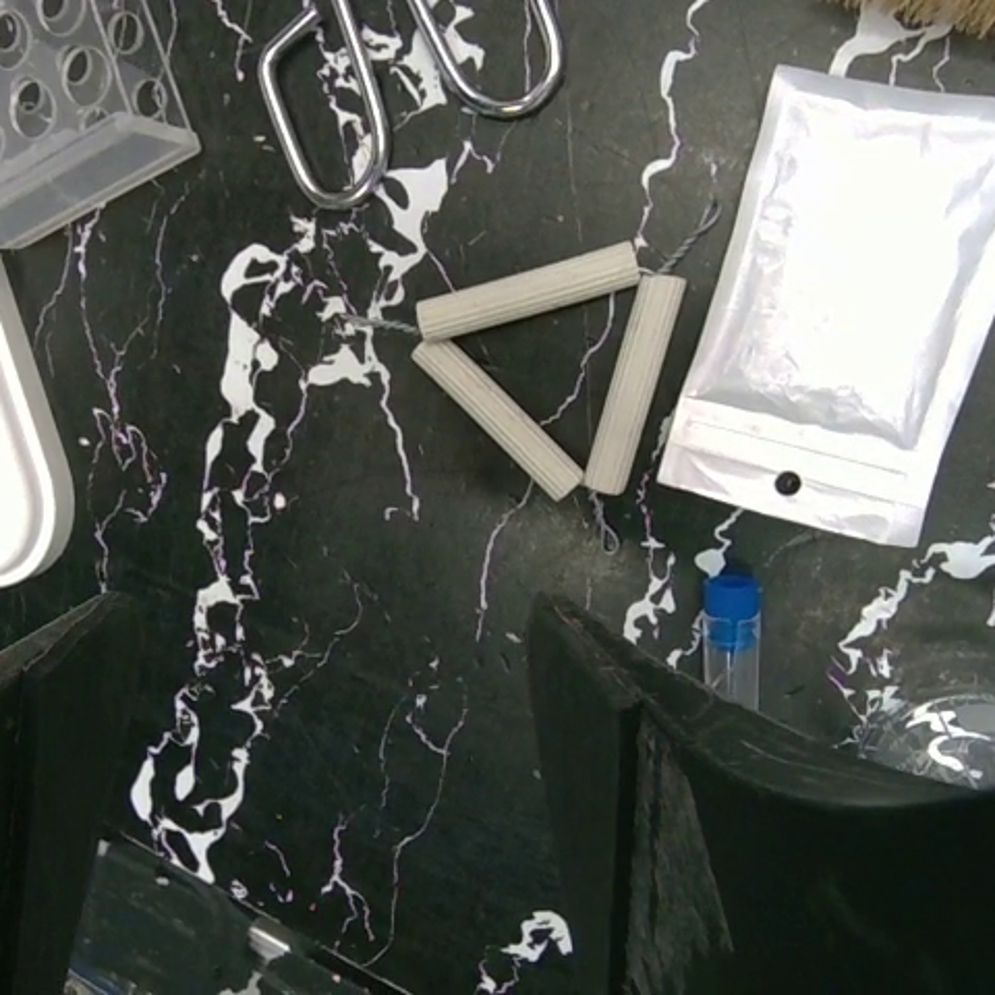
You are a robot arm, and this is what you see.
Suppose the picture is spun 180°: on which side of the white pouch near (871, 291) does the white triangle near (542, 382) land, right or left?
Right
If the gripper moved left, as seen from its wrist camera, would that carry it toward the white triangle near (542, 382)?
No
